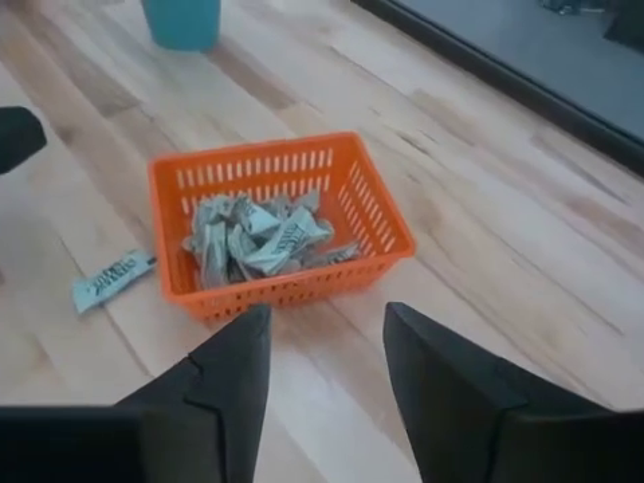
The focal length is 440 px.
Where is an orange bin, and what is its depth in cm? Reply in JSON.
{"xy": [266, 169], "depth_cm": 32.5}
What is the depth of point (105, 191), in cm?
35.1
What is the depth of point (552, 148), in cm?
42.2
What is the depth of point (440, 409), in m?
0.08
